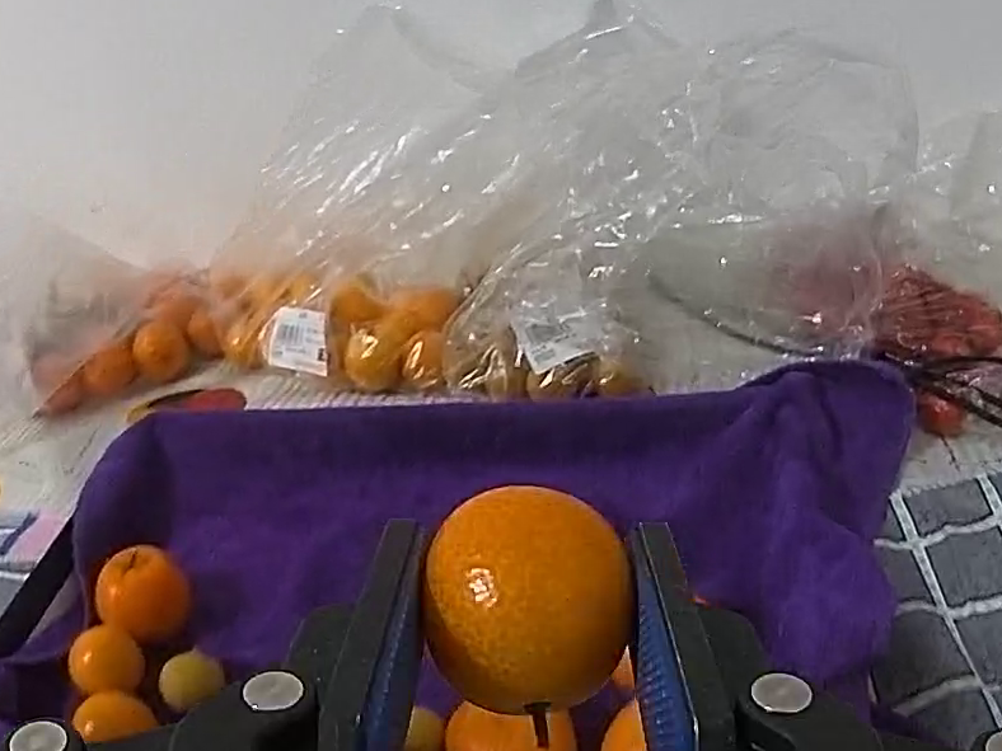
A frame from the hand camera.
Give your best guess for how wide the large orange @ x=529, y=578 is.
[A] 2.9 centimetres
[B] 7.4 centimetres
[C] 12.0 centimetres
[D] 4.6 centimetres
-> A
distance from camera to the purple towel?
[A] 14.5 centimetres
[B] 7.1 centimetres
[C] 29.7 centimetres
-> C
